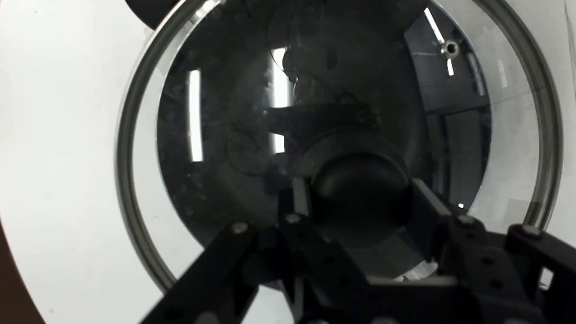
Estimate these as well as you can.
Is the spot at pixel (300, 47) or the spot at pixel (112, 91) the nearer one?
spot at pixel (300, 47)

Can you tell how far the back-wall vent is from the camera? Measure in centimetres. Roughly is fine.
No back-wall vent in view.

Calculate the distance from the spot at pixel (44, 80) to the spot at pixel (295, 14). Measure in centimetres. Roughly is fine.
31

